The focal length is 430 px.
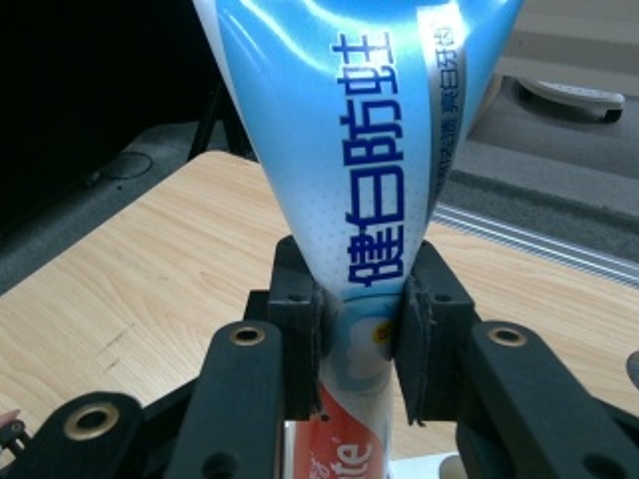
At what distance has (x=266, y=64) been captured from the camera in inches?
2.71

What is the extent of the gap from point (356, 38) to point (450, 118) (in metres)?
0.020

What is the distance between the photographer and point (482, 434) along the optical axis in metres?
0.071

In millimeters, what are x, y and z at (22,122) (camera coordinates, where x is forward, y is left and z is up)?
(1237, 863, 340)

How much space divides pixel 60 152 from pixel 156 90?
406mm

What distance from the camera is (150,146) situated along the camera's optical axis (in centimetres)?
179.9

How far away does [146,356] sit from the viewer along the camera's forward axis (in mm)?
368

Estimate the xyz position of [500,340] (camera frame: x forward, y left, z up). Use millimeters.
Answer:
(73, -30, -17)

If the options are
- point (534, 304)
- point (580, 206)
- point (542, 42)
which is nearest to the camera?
point (534, 304)

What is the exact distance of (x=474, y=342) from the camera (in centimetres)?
7.1

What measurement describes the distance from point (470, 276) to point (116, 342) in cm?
32.8

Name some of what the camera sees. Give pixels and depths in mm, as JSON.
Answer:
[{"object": "tube", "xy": [360, 190], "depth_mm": 75}]

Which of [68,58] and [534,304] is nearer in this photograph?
[534,304]

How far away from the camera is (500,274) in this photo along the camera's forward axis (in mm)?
408

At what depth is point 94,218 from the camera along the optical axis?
1.503 metres

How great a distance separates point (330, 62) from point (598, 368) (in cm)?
36.4

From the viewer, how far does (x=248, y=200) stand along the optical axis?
0.519 meters

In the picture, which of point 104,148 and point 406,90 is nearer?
point 406,90
